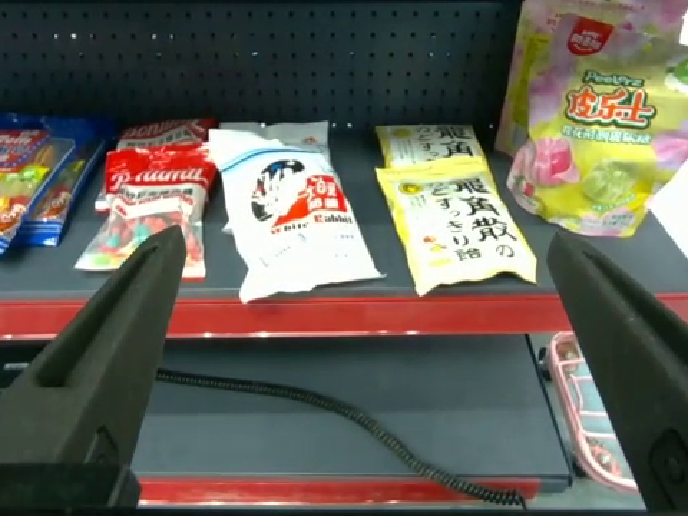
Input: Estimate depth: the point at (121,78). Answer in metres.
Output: Around 0.524 m
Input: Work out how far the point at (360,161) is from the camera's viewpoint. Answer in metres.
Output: Around 0.521 m
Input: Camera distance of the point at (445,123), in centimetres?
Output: Around 56.3 cm
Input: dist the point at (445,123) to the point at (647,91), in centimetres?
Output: Around 22.2 cm
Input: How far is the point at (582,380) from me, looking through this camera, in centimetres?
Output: Around 69.6 cm
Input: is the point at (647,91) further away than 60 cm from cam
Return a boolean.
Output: False
